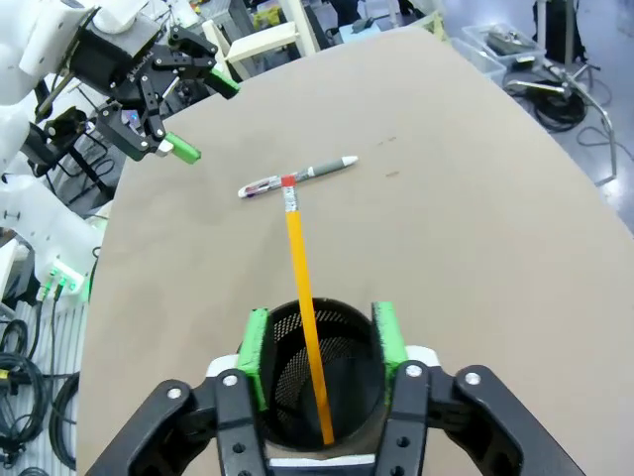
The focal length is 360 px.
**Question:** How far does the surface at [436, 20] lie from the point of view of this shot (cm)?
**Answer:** about 182.8 cm

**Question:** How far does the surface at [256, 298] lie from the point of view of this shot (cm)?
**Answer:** about 32.3 cm

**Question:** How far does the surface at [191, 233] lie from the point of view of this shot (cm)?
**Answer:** about 40.2 cm

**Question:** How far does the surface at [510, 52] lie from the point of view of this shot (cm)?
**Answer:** about 171.8 cm

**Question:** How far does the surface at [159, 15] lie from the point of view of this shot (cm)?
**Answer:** about 181.9 cm

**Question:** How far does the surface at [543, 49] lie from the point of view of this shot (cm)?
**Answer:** about 165.2 cm

